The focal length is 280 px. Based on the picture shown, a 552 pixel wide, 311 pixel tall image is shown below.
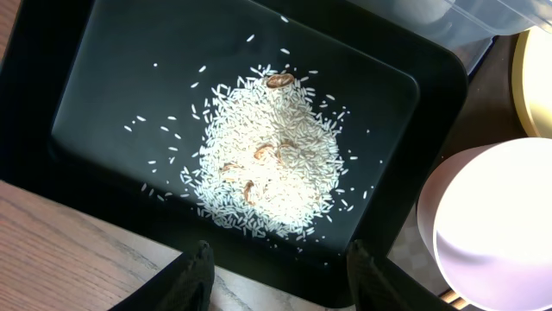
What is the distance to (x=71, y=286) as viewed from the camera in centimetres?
23.1

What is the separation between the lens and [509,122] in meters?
0.218

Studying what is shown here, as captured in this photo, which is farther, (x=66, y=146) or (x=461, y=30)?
(x=66, y=146)

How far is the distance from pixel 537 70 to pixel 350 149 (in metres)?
0.151

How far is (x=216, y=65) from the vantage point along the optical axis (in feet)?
0.681

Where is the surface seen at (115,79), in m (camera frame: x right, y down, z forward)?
(-0.122, -0.057, 0.207)

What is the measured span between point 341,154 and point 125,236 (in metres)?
0.186

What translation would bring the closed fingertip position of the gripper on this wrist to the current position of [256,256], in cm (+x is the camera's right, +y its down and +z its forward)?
(-1.6, 4.3, 11.9)

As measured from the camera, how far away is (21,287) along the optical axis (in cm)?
22.9

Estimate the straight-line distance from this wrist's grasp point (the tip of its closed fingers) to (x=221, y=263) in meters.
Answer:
0.108

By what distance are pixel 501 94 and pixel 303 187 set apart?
0.171m

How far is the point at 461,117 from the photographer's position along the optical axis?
21.7 centimetres

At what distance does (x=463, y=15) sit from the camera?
0.571 ft

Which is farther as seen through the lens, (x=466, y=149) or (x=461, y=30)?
(x=466, y=149)

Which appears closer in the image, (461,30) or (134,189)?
(461,30)

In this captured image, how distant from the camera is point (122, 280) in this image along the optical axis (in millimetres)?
231

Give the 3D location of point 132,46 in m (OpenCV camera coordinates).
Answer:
(-0.107, -0.081, 0.204)

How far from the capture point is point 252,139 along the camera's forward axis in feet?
0.687

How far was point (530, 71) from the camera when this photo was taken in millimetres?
205

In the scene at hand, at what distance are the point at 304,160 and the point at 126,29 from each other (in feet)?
0.529

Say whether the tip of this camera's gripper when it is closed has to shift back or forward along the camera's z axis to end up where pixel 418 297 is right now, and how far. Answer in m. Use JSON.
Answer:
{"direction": "back", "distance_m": 0.035}

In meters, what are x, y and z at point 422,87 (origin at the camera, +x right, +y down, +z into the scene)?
(0.109, -0.052, 0.211)

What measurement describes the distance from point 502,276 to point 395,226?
106 mm

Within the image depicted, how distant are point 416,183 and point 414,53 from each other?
0.288 ft

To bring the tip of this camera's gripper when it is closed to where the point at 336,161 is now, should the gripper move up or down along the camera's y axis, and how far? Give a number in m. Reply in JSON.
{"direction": "up", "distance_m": 0.030}
